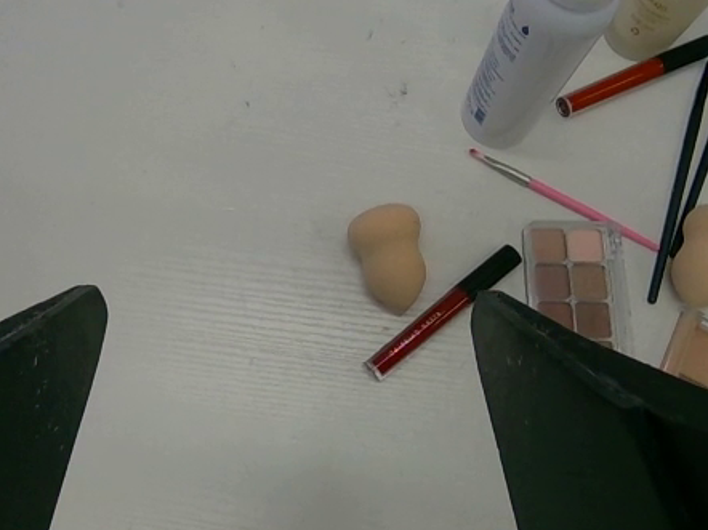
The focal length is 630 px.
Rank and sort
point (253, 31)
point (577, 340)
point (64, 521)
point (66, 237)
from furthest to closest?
point (253, 31)
point (66, 237)
point (64, 521)
point (577, 340)

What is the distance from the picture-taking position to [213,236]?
1.163 ft

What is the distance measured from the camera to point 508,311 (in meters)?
0.129

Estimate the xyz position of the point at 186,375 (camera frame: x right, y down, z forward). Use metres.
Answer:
(-0.090, 0.059, 0.336)

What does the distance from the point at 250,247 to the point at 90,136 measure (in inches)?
4.80

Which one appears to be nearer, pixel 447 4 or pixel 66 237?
pixel 66 237

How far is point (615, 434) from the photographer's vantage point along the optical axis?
84 millimetres

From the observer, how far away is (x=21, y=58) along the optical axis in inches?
14.81

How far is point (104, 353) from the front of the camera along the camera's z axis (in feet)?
1.105

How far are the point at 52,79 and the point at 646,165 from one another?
36.5cm

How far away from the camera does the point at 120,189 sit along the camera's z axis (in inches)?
14.11

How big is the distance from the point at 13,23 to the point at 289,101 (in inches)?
7.49

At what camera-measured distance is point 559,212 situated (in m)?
0.366

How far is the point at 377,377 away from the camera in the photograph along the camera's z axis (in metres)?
0.339

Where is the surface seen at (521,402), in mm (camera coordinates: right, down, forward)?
(31, 26, 120)

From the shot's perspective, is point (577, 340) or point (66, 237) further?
point (66, 237)

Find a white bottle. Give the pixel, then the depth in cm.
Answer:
[545, 32], 26.3 cm

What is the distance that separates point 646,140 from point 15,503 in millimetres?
376
